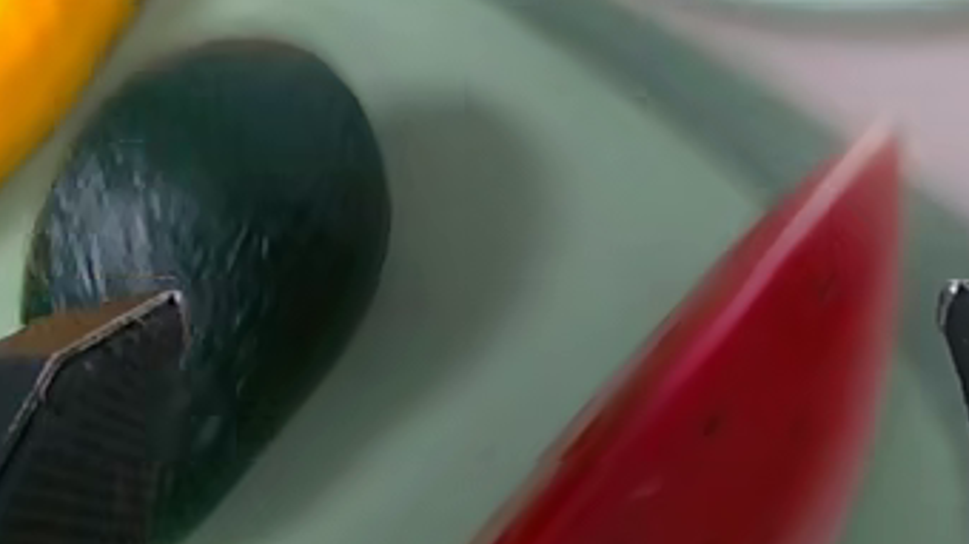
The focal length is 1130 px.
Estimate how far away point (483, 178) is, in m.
0.218
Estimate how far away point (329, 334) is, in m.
0.184
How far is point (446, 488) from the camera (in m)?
0.191
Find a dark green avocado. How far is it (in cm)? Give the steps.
Pixel: (226, 178)
Endpoints: (63, 166), (321, 377)
Apparent span = sqrt((321 - 63)**2 + (377 - 166)**2) = 333 px
Actual span ~ 5.4 cm
Depth = focal length * actual span / apparent span = 1130 * 5.4 / 333 = 18.3 cm
